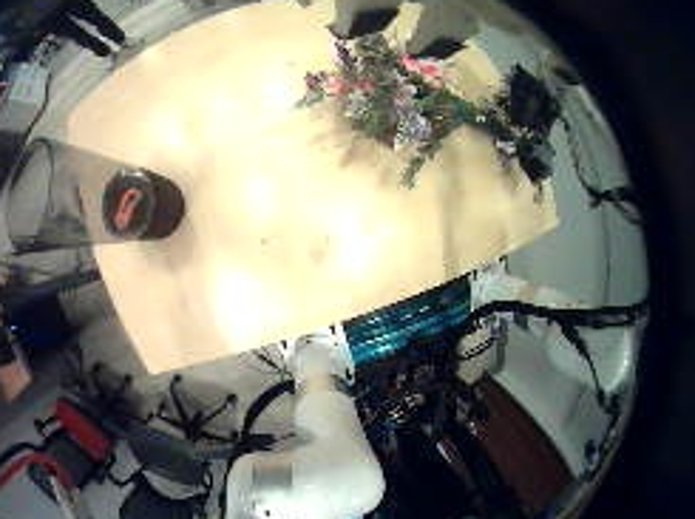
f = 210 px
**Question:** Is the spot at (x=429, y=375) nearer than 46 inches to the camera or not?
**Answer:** yes

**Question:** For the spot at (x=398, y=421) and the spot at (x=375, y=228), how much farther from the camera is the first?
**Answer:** about 8 inches

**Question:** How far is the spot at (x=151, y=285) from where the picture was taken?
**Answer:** about 11 inches

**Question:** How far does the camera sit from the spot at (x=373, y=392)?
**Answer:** about 21 inches

